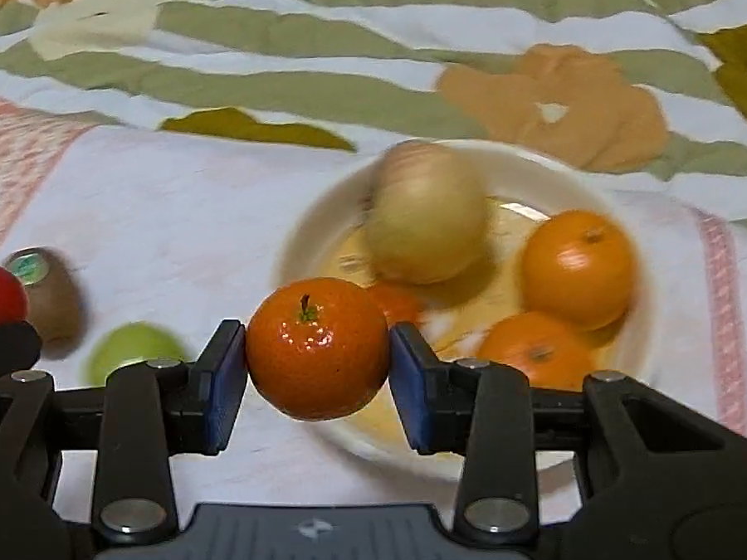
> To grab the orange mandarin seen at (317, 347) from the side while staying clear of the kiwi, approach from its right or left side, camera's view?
Right.
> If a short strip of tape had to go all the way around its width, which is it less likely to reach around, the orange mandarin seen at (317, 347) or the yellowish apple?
The yellowish apple.
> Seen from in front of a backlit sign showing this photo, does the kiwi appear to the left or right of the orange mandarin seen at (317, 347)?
Left.
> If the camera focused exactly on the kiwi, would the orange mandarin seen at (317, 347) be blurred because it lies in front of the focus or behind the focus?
In front of the focus.
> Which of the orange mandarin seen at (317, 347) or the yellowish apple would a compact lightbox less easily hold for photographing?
The yellowish apple.
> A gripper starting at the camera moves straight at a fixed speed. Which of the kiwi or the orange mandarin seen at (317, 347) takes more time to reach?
The kiwi.
